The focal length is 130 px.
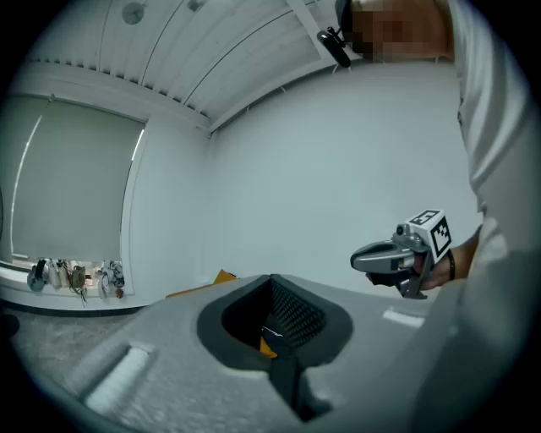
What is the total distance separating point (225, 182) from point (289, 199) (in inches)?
38.38

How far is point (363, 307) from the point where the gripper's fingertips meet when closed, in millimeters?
76

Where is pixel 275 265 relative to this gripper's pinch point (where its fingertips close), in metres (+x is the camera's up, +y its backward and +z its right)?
(-0.350, -0.889, 0.033)

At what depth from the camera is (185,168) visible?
1.582 m

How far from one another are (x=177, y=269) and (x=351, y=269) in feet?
6.394

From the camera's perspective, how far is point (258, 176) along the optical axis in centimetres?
123.1

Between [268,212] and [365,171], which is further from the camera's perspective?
[268,212]

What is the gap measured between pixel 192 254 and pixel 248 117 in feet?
6.872

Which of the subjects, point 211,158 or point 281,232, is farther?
point 211,158

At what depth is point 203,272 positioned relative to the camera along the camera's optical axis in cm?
163.8

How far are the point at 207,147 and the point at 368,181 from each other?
7.417 feet

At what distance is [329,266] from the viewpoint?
760 mm

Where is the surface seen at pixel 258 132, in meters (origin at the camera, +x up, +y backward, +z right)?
(0.969, -1.323, -0.147)

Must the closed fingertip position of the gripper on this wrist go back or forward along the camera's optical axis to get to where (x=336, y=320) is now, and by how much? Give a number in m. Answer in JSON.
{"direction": "back", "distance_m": 0.070}

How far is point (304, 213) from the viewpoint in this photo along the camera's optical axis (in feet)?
2.983

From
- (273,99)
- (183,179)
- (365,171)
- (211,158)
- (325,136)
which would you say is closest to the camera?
(365,171)

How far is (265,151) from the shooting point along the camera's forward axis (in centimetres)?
121.6

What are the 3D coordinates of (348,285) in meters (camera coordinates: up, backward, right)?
(-0.436, -0.667, 0.485)

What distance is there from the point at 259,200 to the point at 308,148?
0.624m

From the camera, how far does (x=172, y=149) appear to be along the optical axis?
4.602ft

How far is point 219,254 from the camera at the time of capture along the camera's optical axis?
1471 mm

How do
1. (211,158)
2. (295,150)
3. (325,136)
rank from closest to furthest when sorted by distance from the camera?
1. (325,136)
2. (295,150)
3. (211,158)

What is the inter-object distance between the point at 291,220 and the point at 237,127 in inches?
63.08

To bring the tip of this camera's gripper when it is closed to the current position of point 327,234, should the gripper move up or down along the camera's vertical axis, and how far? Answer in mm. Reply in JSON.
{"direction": "down", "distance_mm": 72}

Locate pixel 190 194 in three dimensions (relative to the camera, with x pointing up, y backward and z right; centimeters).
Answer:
(30.1, -165.2, -115.8)

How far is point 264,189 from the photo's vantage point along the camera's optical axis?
3.815ft

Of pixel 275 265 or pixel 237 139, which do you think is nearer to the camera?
pixel 275 265
